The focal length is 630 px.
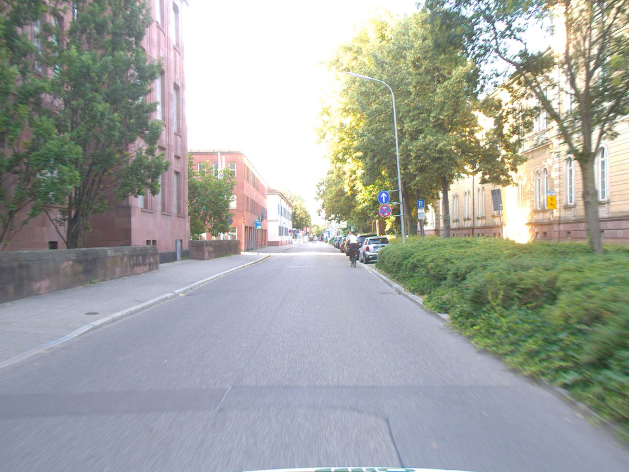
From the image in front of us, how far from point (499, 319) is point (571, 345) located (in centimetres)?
258

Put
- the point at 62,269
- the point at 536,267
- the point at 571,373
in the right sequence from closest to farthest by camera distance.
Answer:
the point at 571,373 < the point at 536,267 < the point at 62,269

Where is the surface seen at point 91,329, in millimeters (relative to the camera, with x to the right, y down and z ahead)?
(-3922, 1561, 11271)

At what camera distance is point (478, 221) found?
72934 millimetres

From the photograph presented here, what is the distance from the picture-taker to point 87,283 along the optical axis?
18.5 meters

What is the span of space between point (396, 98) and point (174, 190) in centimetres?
1575

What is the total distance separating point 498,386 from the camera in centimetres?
662

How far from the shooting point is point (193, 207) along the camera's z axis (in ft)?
142

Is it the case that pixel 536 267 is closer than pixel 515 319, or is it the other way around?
pixel 515 319

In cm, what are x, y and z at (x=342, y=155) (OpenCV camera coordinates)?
(221, -607, 4987)

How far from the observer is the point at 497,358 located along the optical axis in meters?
7.85

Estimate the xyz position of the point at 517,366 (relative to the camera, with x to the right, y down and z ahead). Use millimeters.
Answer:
(2314, 1411, 7166)

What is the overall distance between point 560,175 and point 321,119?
20.6 metres

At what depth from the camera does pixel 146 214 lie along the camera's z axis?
2815 cm

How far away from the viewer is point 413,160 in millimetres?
30975

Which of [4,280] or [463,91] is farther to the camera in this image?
[463,91]

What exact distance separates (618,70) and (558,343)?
610 cm

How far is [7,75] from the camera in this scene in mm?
13965

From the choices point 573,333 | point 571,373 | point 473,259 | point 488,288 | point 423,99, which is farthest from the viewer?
point 423,99

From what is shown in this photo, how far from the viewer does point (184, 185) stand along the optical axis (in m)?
36.8

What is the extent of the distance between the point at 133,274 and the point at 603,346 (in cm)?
1971

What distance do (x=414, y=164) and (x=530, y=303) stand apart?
22.0 m

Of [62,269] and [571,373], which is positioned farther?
[62,269]
